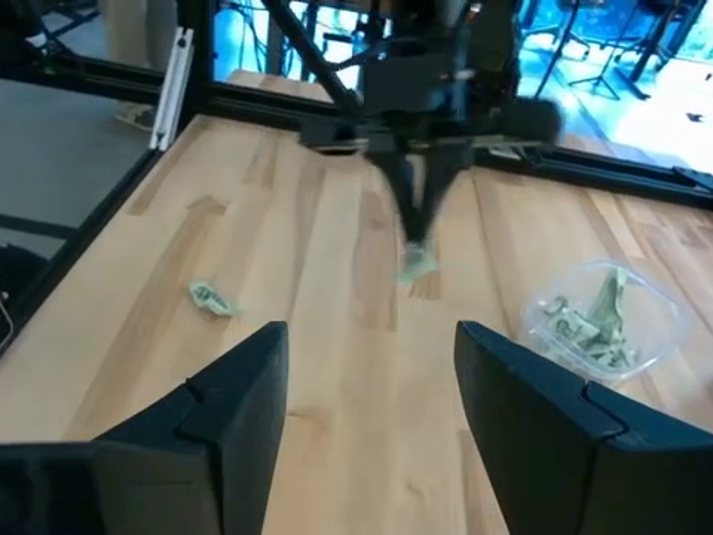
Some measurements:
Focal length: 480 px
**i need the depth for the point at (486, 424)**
9.6 cm

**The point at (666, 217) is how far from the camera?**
64.7 cm

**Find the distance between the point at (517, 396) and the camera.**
8.4 cm

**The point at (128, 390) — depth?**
31.7 cm

